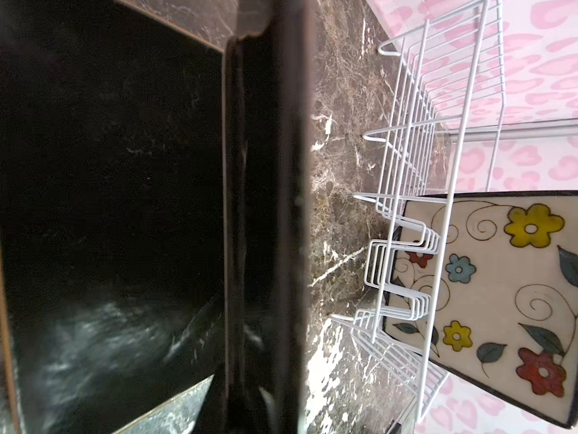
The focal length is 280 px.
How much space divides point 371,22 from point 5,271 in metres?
0.43

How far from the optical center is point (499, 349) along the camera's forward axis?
34.9 centimetres

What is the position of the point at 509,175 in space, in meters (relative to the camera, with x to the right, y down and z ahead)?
(0.594, -0.105, 0.861)

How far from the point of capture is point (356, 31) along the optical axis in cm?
34.4

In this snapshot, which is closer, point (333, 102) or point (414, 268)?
point (333, 102)

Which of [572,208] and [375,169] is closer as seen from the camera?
[572,208]

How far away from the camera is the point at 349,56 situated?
0.34m

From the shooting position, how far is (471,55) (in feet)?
1.76

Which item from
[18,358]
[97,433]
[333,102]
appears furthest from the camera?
[333,102]

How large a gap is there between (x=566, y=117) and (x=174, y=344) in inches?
39.02

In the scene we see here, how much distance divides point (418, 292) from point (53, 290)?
0.44m

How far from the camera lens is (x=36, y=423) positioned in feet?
0.37

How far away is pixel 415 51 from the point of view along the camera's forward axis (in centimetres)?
50.6

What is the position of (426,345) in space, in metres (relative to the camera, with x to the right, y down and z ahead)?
(0.128, 0.115, 0.284)

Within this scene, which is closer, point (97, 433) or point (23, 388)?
point (23, 388)

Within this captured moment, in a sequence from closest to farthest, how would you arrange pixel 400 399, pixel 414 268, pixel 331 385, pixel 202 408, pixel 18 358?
pixel 202 408 < pixel 18 358 < pixel 331 385 < pixel 414 268 < pixel 400 399

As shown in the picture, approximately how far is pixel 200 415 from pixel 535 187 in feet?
3.33

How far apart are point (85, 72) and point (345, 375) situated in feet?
1.54

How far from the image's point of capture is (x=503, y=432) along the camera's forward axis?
83.1cm

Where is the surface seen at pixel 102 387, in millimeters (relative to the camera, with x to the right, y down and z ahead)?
(-101, 86, 133)

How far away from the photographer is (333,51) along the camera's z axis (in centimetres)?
30.7

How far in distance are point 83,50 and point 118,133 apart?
3.6 cm

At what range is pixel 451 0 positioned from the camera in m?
0.41
